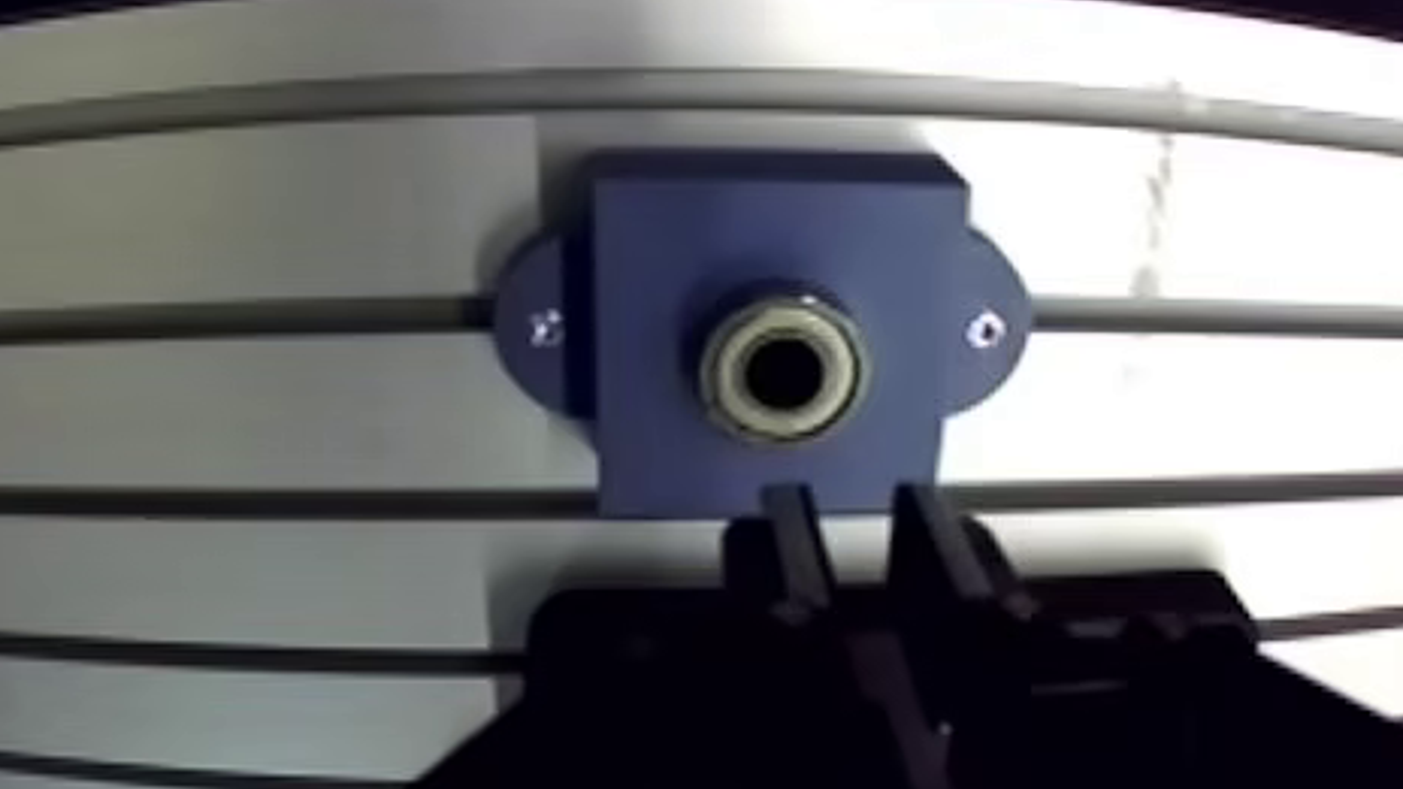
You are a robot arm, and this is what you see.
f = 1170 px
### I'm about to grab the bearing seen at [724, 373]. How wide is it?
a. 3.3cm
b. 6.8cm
a

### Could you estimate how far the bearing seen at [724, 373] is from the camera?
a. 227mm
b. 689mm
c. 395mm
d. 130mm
a

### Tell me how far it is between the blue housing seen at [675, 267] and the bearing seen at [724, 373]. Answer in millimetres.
23mm

